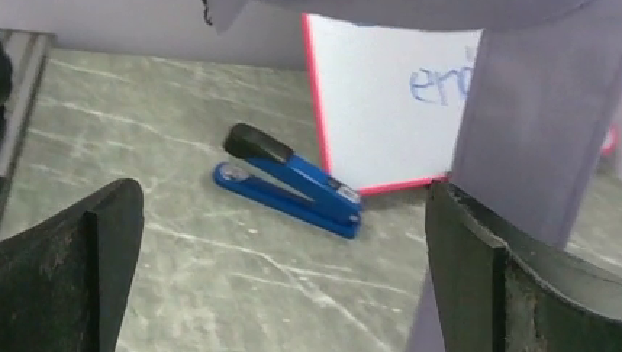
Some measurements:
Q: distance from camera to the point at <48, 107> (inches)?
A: roughly 25.9 inches
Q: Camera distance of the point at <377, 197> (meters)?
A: roughly 0.661 meters
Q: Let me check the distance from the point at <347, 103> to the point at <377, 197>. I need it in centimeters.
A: roughly 10.7 centimeters
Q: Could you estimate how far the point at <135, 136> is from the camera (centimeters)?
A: roughly 65.2 centimeters
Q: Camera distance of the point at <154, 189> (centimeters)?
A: roughly 59.7 centimeters
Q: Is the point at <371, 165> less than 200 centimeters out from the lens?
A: yes
